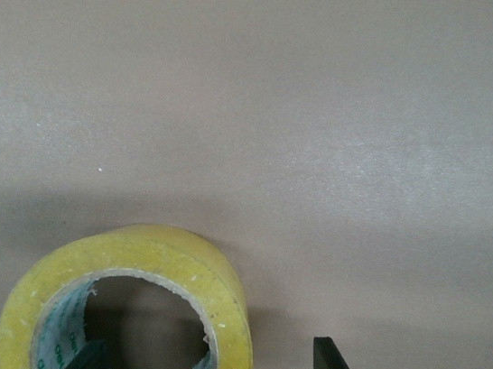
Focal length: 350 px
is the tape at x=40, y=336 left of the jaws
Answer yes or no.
Yes.
